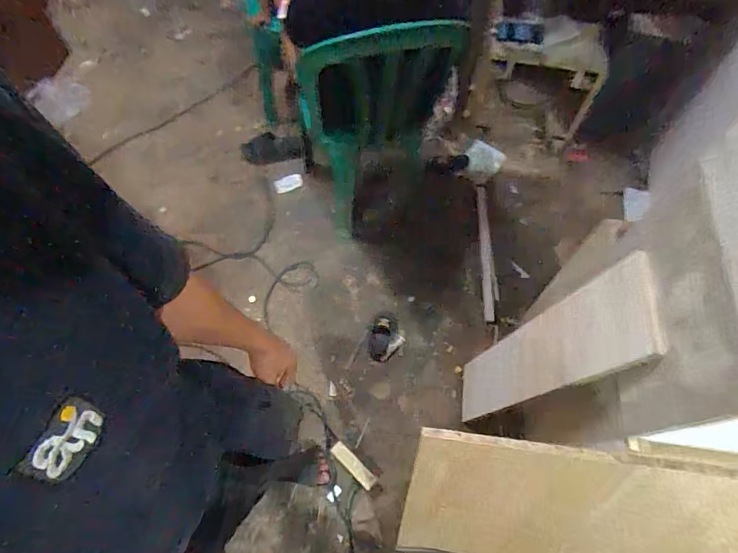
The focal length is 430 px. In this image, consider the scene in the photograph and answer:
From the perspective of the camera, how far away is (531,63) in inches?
64.63

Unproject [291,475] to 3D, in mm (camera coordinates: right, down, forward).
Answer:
(-231, 592, 1291)

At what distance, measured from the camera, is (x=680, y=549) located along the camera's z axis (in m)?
0.953

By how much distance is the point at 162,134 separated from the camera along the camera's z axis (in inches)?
78.16

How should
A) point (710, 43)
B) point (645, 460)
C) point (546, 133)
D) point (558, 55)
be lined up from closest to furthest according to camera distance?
point (645, 460)
point (710, 43)
point (558, 55)
point (546, 133)

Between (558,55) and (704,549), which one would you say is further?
(558,55)

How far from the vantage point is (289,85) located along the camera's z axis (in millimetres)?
1775

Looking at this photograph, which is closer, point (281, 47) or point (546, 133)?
point (281, 47)

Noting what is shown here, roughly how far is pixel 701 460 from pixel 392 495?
2.548ft

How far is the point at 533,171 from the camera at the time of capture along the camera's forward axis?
193.8 cm

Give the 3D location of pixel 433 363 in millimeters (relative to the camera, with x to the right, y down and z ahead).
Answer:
(215, 291, 1450)

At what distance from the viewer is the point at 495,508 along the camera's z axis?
3.154ft

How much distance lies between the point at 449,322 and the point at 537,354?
1.557 feet

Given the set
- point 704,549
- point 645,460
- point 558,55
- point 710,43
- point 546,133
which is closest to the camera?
point 645,460

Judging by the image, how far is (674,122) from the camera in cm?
157.3

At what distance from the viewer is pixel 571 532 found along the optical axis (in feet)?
3.182

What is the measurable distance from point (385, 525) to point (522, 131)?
5.203 feet

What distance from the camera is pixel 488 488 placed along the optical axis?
3.036 ft

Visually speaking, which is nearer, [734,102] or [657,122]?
[734,102]

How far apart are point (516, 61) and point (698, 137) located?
2.315 feet

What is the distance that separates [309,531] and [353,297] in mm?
734

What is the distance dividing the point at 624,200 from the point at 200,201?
5.650 feet

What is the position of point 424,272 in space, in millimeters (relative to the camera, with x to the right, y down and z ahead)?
(209, -17, 1636)
